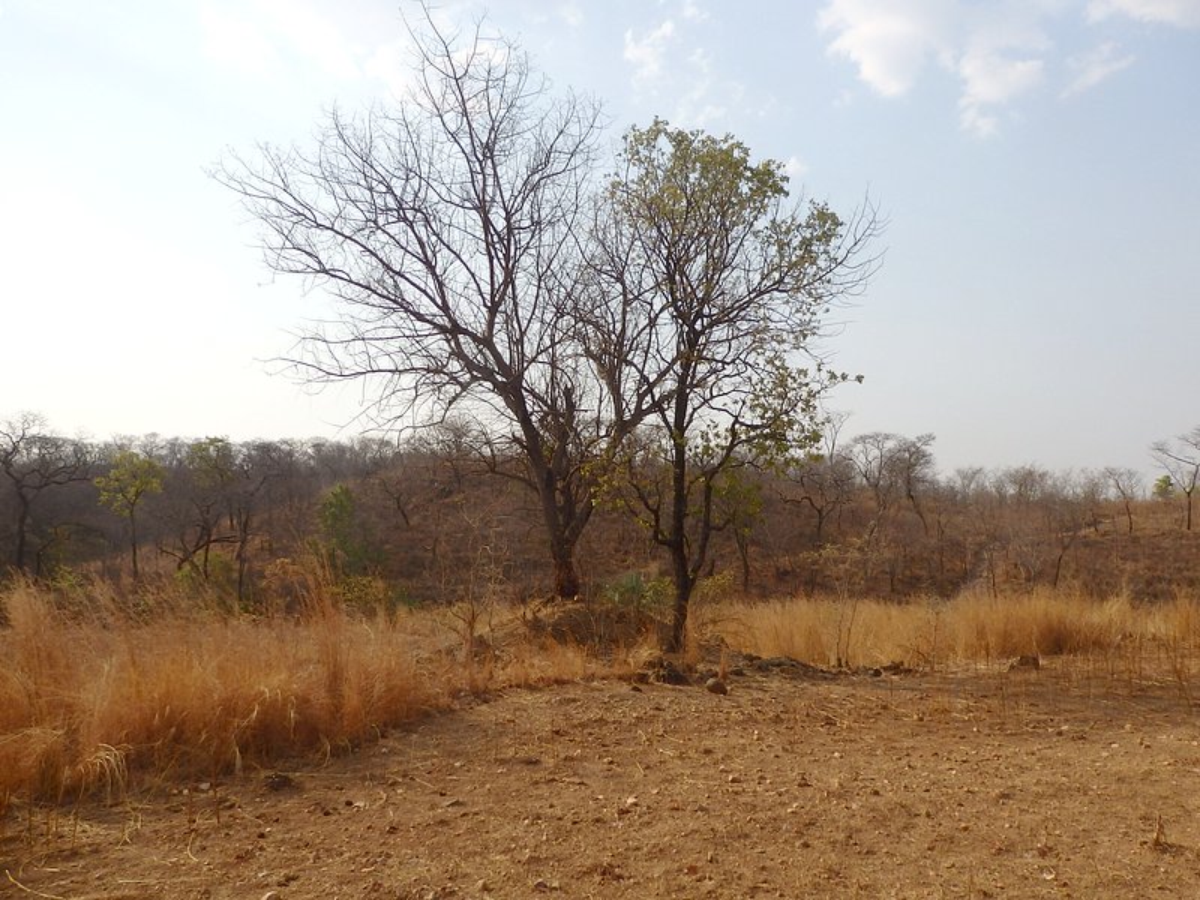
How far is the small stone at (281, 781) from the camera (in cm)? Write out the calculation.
Endpoints: (263, 784), (296, 778)
Physical size ≈ 15.5 cm
Apparent size = sqrt((296 - 263)^2 + (784 - 778)^2) = 34 px
Focal length ≈ 870 px
Distance from the camera = focal length * physical size / apparent size = 870 * 15.5 / 34 = 396.6 cm
